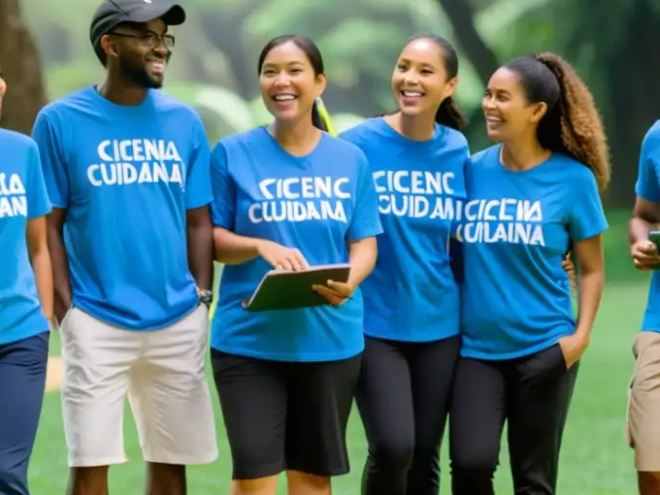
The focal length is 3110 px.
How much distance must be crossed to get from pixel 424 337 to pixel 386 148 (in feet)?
2.43

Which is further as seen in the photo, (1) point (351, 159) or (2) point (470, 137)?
(2) point (470, 137)

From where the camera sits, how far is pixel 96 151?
427 inches

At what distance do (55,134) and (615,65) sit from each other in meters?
41.3

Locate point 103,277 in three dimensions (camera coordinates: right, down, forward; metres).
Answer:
(-0.79, 0.10, 10.92)

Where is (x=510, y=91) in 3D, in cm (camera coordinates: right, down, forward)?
(66, -57, 1145)

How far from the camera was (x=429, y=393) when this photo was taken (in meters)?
11.5

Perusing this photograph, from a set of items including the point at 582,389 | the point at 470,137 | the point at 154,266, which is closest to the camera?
the point at 154,266

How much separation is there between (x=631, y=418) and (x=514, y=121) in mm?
1174

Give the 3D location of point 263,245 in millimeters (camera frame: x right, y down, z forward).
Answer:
(-230, -8, 10752)

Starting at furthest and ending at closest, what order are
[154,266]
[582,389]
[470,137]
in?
[470,137], [582,389], [154,266]

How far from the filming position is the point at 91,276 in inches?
432

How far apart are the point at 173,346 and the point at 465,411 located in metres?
1.11

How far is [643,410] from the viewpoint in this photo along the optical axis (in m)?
11.3

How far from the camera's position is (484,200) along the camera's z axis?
1148 centimetres

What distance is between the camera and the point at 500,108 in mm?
11397

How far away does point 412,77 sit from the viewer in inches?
448

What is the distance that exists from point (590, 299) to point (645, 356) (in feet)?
1.01

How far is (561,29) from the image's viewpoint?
52.6 metres

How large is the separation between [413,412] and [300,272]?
1.34 meters

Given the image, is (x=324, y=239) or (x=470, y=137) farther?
(x=470, y=137)

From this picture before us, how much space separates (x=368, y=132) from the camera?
11739mm
